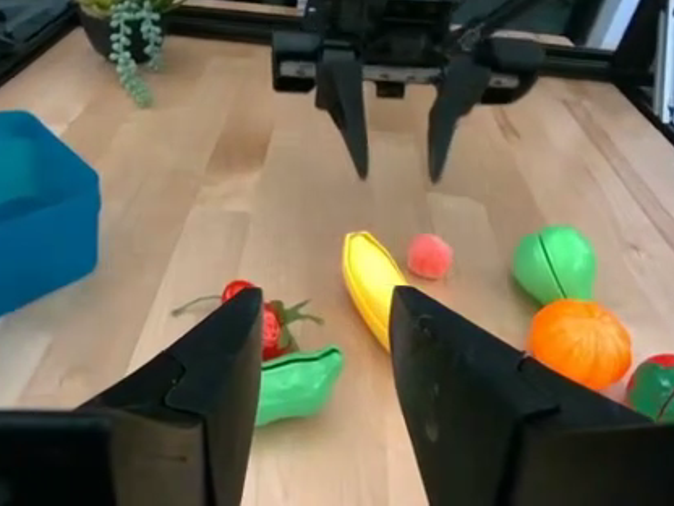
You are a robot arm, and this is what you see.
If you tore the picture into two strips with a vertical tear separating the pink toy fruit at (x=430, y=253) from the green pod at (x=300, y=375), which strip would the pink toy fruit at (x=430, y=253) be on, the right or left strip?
right
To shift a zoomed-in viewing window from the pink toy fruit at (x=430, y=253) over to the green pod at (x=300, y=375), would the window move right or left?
left
